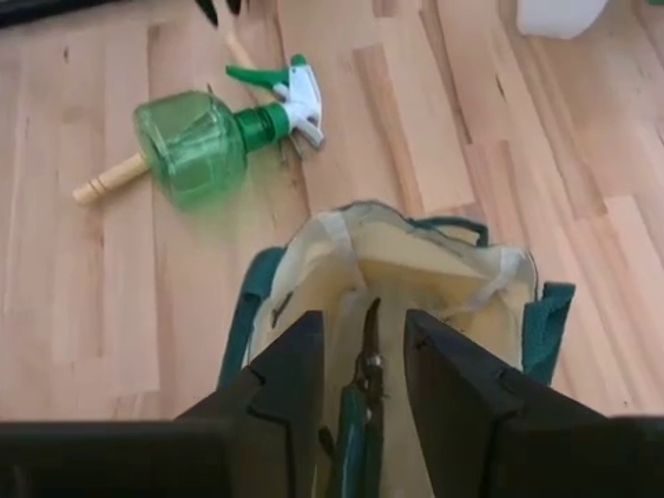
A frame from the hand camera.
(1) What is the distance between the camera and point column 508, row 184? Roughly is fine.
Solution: 37 centimeters.
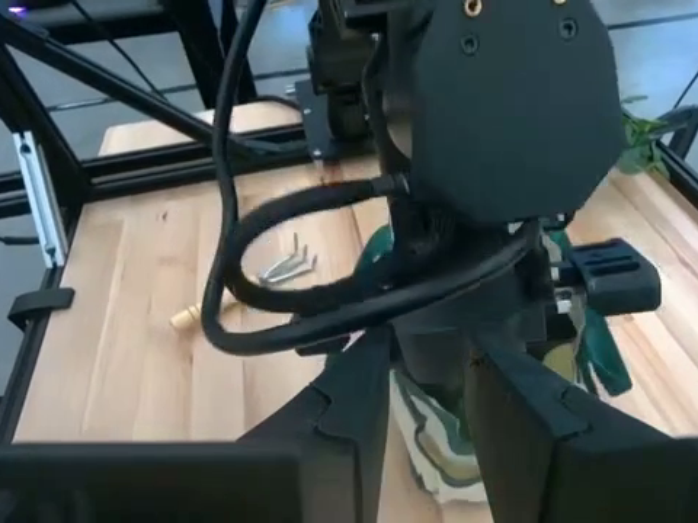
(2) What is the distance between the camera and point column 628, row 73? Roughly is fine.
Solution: 232 centimeters.
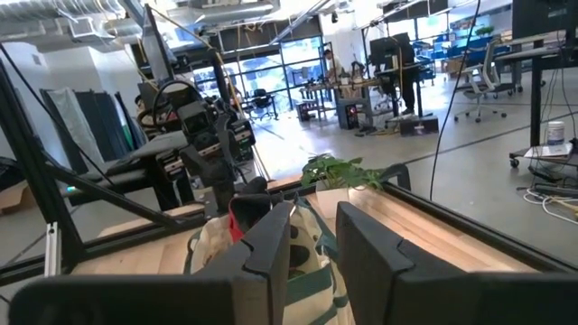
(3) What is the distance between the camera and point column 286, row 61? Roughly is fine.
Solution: 559 centimeters.
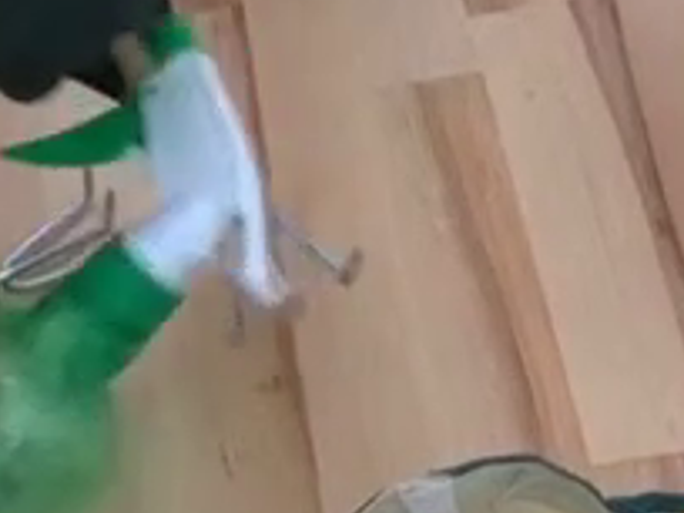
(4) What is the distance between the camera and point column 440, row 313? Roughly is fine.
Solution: 42 centimeters.
